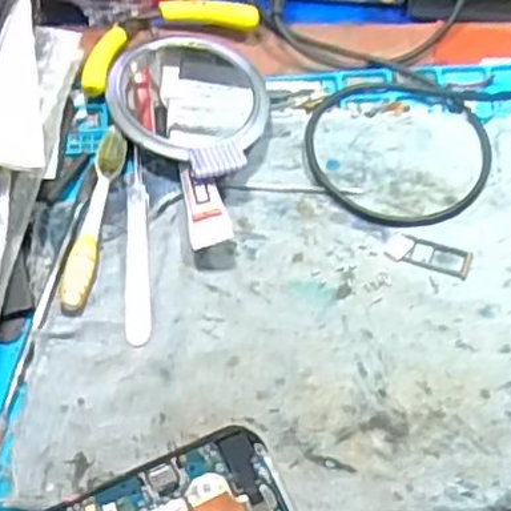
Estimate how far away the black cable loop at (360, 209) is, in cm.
41.2
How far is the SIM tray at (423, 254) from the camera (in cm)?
38.8
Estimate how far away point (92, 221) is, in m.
0.381
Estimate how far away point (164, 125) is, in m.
0.404
